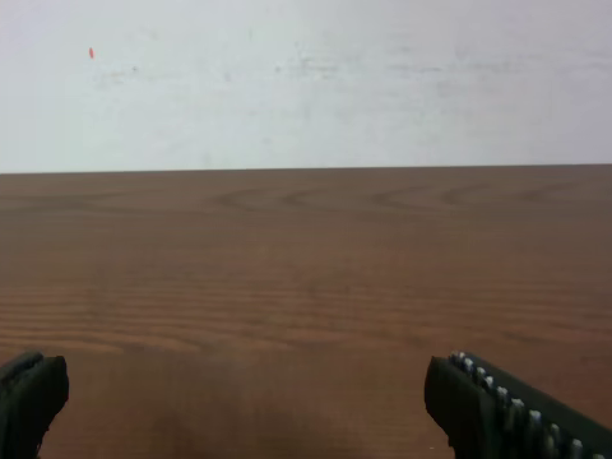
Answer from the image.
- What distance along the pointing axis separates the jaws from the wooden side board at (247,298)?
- approx. 9 in
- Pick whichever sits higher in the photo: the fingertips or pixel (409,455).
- the fingertips
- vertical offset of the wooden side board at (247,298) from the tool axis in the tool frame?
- down 6 in
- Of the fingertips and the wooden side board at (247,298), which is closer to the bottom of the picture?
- the fingertips
